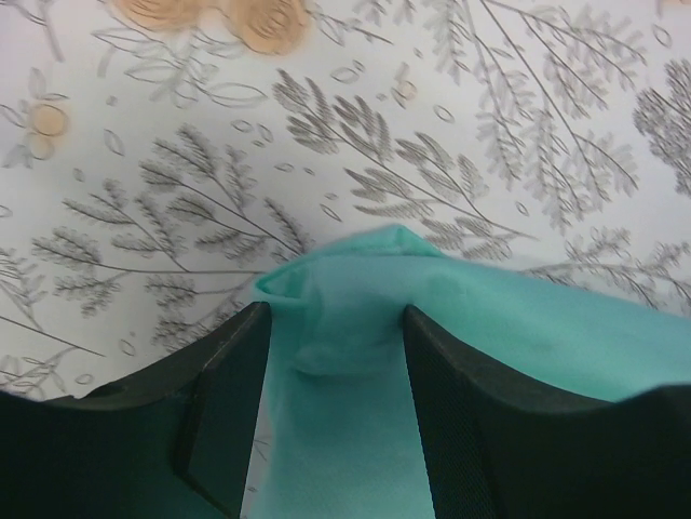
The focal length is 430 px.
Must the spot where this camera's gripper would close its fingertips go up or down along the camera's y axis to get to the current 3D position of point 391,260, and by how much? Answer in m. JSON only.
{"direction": "up", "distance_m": 0.019}

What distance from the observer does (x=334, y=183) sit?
0.522ft

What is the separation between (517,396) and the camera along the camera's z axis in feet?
0.234

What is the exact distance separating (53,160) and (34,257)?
0.037 m

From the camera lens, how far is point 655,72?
0.161 meters

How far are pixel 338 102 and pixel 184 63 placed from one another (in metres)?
0.058

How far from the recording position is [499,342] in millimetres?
157

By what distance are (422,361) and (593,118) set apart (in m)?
0.122

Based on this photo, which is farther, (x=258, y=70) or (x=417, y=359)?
(x=258, y=70)

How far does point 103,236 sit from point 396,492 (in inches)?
5.88

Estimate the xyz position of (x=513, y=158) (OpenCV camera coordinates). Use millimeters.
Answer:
(68, -40, 162)

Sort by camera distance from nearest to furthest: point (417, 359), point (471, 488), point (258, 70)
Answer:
point (471, 488), point (417, 359), point (258, 70)

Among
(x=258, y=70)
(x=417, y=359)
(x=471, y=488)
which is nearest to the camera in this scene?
(x=471, y=488)

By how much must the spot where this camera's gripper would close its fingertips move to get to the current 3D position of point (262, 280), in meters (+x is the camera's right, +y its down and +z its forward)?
(-0.026, -0.012, 0.010)

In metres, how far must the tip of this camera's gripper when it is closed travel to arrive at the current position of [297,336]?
0.017

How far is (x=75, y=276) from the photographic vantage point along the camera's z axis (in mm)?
158

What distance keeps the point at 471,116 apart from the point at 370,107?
1.51 inches

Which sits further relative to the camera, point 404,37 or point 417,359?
point 404,37

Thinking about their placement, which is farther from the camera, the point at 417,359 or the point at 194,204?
the point at 194,204

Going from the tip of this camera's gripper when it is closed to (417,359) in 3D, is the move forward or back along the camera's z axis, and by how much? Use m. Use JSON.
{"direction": "back", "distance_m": 0.029}

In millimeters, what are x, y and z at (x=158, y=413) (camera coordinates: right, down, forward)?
(-26, 22, 61)

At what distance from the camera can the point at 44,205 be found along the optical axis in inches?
6.09

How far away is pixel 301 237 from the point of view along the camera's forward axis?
0.527 ft

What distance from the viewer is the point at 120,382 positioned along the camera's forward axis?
80 mm

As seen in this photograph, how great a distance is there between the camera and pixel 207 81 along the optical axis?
153mm

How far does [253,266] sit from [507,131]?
0.110 metres

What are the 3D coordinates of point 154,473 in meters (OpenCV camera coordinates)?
(-0.026, 0.030, 0.061)
